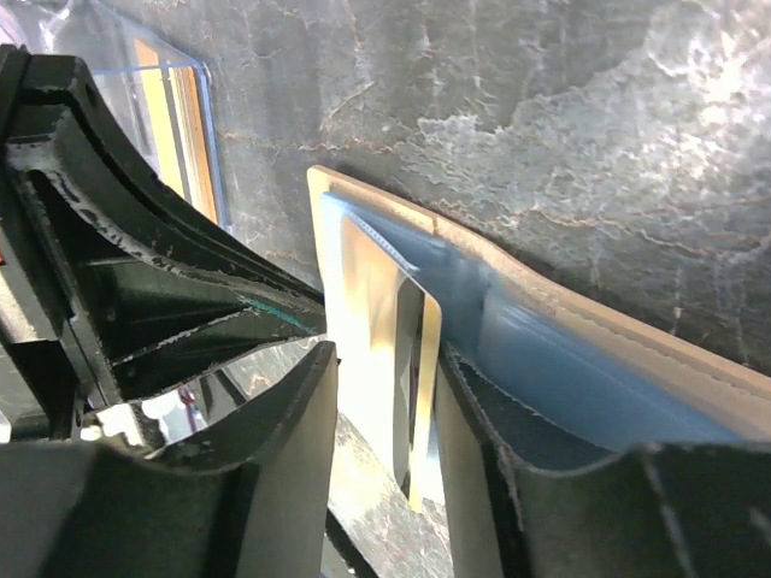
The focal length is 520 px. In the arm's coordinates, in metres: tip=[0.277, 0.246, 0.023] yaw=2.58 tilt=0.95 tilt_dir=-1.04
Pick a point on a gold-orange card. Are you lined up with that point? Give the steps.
Gold-orange card: pixel (387, 324)
Where the gripper would land if lowered straight down: (406, 341)
Offset right in the image ≈ -0.010 m
Offset up in the image ≈ 0.001 m
Image right, in the arm's axes = (cos(yaw), sin(yaw)) = (cos(2.58), sin(2.58)) = (-0.846, 0.533)
Image up, in the arm's axes = (-sin(yaw), cos(yaw)) = (-0.533, -0.846)
Move = offset right × image right + offset up × image up = -0.010 × (-0.846, 0.533) + 0.001 × (-0.533, -0.846) = (0.008, -0.006) m
New position = tip + move = (0.277, 0.246) + (0.008, -0.006) = (0.285, 0.240) m
Length of the move = √(0.008² + (-0.006)²) = 0.010 m
Lined up (within 0.02 m)? 0.010 < 0.02, so yes
